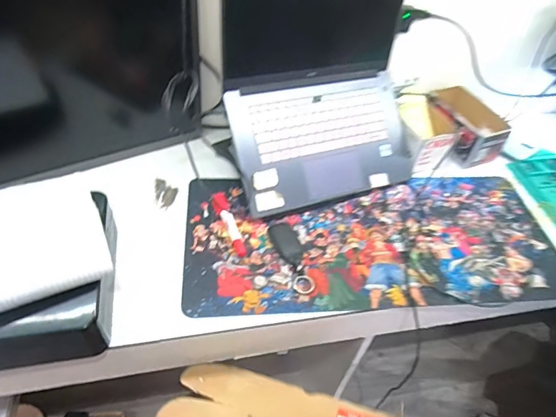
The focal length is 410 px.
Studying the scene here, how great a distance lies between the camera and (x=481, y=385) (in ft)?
4.500

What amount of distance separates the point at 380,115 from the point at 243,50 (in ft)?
0.985

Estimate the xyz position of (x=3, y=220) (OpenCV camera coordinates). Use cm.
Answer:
(-39.3, 1.7, 59.4)

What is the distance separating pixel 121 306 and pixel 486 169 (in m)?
0.794

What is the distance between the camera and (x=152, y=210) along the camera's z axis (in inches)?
29.85

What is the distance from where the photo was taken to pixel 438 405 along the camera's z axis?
1327mm

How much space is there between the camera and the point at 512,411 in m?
1.244

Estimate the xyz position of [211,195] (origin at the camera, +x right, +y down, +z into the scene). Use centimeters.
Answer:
(-12.0, -2.4, 75.1)

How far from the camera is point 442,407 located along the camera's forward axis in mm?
1320

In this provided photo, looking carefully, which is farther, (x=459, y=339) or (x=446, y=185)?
(x=459, y=339)

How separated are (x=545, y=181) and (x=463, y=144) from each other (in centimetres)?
20.0

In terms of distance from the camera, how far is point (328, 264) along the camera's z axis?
707 mm

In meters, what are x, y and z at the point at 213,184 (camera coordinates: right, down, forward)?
(-0.117, -0.044, 0.754)

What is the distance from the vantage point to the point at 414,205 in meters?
0.813

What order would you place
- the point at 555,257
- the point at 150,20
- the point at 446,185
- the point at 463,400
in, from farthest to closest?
the point at 463,400
the point at 150,20
the point at 446,185
the point at 555,257

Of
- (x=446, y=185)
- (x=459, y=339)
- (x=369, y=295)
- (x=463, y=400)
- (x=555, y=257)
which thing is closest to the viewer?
(x=369, y=295)

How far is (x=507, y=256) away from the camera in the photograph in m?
0.746

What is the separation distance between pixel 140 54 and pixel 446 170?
0.751 meters

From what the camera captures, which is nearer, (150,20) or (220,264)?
(220,264)

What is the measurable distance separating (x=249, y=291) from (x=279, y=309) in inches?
2.16

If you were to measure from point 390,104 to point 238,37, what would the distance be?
1.130 feet

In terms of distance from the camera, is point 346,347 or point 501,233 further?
point 346,347

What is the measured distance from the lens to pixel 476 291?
692 mm
